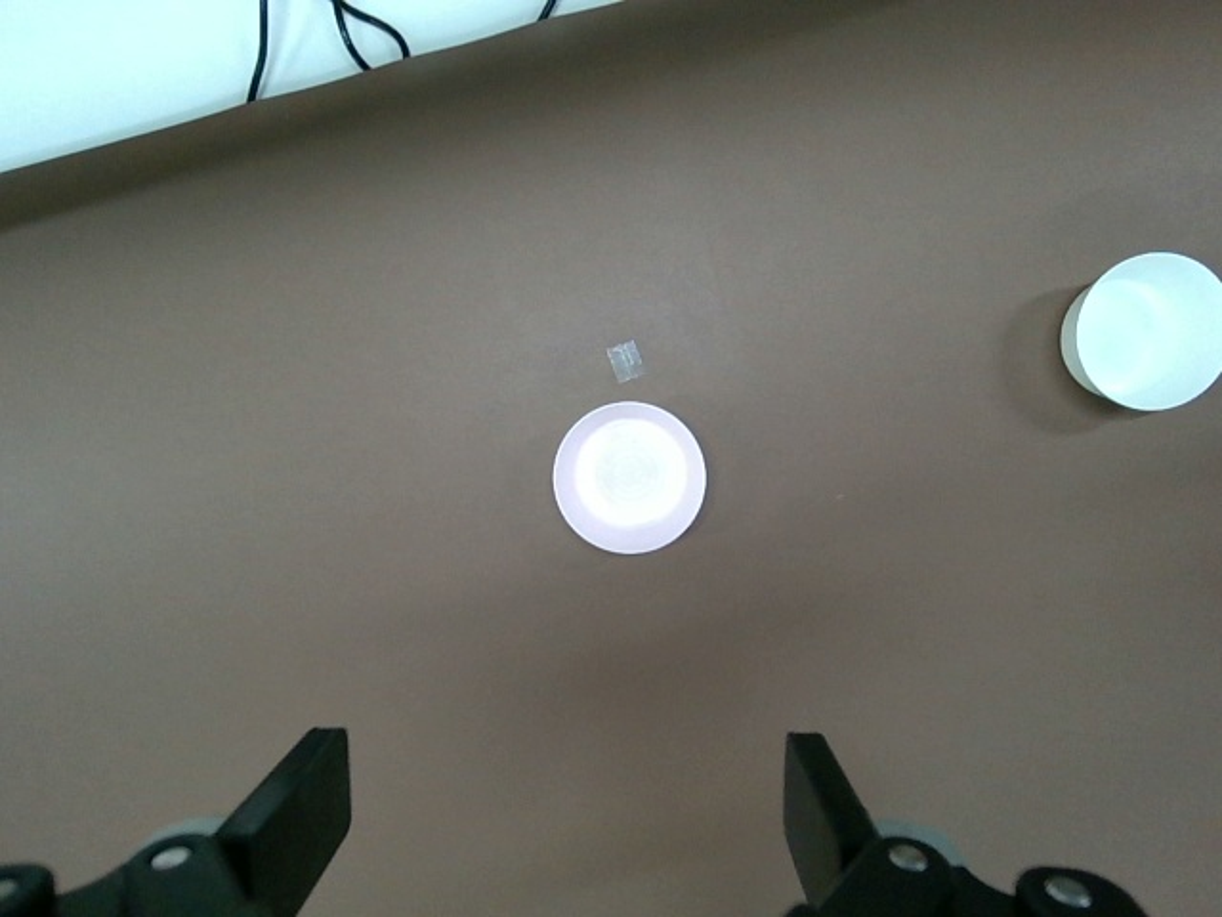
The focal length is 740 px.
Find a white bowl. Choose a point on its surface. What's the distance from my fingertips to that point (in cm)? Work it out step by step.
Where the fingertips would meet: pixel (570, 746), depth ≈ 16.4 cm
White bowl: pixel (1142, 329), depth ≈ 59.1 cm
Forward = object depth - fingertip depth = 59.1 - 16.4 = 42.7 cm
Right of the fingertips ≈ 43.4 cm
Down from the fingertips ≈ -17.3 cm
Total distance = √(forward² + right² + down²) = √(42.7² + 43.4² + (-17.3)²) = 63.3 cm
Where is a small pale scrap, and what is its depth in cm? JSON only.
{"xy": [625, 358], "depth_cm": 61.4}
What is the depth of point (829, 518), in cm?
61.7
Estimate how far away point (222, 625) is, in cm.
64.1
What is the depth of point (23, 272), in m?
0.624
